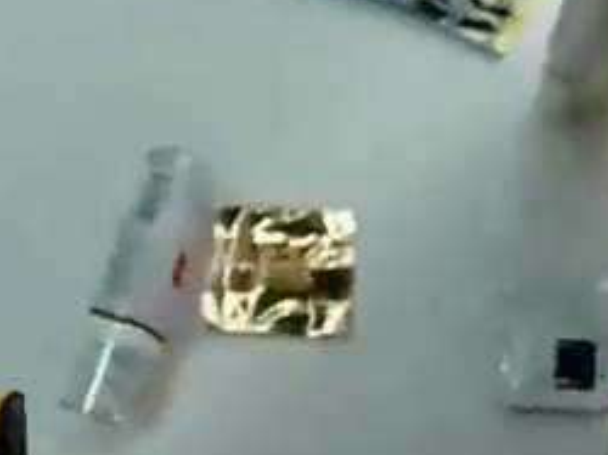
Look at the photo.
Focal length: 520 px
**Question:** If something were placed exactly halfway between the dark square and the crinkled gold foil sachet at <283, 271>, would it appear to the right of the dark square?
**Answer:** no

**Question:** Which way would a fan aimed from the crinkled gold foil sachet at <283, 271> at the dark square push the air, right or left as seen by the camera?
**Answer:** right

**Question:** Which of the dark square or the crinkled gold foil sachet at <283, 271> leaves more empty space between itself and the top of the image?
**Answer:** the dark square

